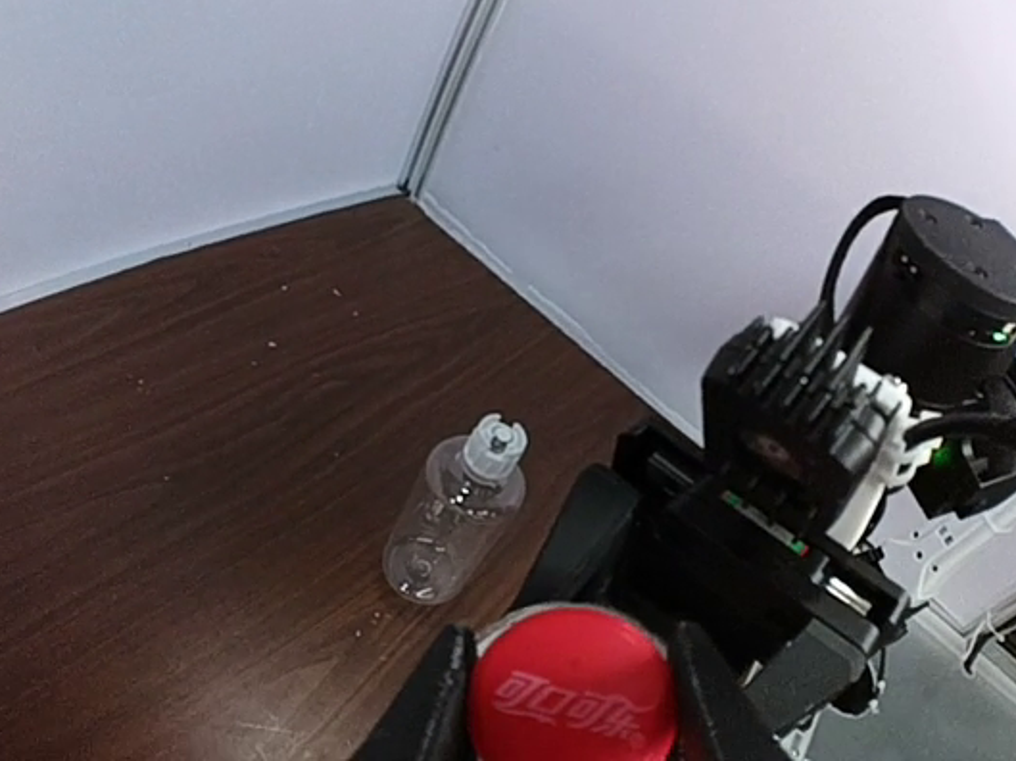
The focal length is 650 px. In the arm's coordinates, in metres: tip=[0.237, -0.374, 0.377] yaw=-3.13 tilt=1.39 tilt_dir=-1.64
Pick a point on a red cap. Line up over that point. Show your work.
Red cap: pixel (571, 685)
Going straight down, the gripper lands at: (572, 653)
Error right in the image ≈ -0.004 m
Error up in the image ≈ -0.010 m
Image right, in the arm's axes = (cos(yaw), sin(yaw)) = (cos(-3.13), sin(-3.13)) = (-1.000, -0.012)
Image up, in the arm's axes = (-sin(yaw), cos(yaw)) = (0.012, -1.000)
Move = error right · image right + error up · image up = -0.004 · (-1.000, -0.012) + (-0.010) · (0.012, -1.000) = (0.004, 0.010) m
Target = tip + move = (0.237, -0.374) + (0.004, 0.010) = (0.241, -0.364) m
Length of the move = √(0.004² + 0.010²) = 0.011 m
Lined up to begin with (within 0.02 m)? 0.011 < 0.02, so yes
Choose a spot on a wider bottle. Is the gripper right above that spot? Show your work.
Wider bottle: pixel (467, 492)
Going straight down, the gripper lands at: (572, 653)
Error right in the image ≈ 0.028 m (as if seen from straight overhead; perspective puts the point's pixel left of the landing spot)
Error up in the image ≈ 0.207 m
Image right, in the arm's axes = (cos(yaw), sin(yaw)) = (cos(-3.13), sin(-3.13)) = (-1.000, -0.012)
Image up, in the arm's axes = (-sin(yaw), cos(yaw)) = (0.012, -1.000)
Move = error right · image right + error up · image up = 0.028 · (-1.000, -0.012) + 0.207 · (0.012, -1.000) = (-0.026, -0.207) m
Target = tip + move = (0.237, -0.374) + (-0.026, -0.207) = (0.211, -0.581) m
Length of the move = √((-0.026)² + (-0.207)²) = 0.209 m
Lined up (within 0.02 m)? 0.209 ≥ 0.02, so no
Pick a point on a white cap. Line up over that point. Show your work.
White cap: pixel (494, 448)
Going straight down, the gripper lands at: (572, 653)
Error right in the image ≈ 0.032 m (as if seen from straight overhead; perspective puts the point's pixel left of the landing spot)
Error up in the image ≈ 0.215 m
Image right, in the arm's axes = (cos(yaw), sin(yaw)) = (cos(-3.13), sin(-3.13)) = (-1.000, -0.012)
Image up, in the arm's axes = (-sin(yaw), cos(yaw)) = (0.012, -1.000)
Move = error right · image right + error up · image up = 0.032 · (-1.000, -0.012) + 0.215 · (0.012, -1.000) = (-0.029, -0.215) m
Target = tip + move = (0.237, -0.374) + (-0.029, -0.215) = (0.208, -0.589) m
Length of the move = √((-0.029)² + (-0.215)²) = 0.217 m
Lined up to begin with (within 0.02 m)? 0.217 ≥ 0.02, so no
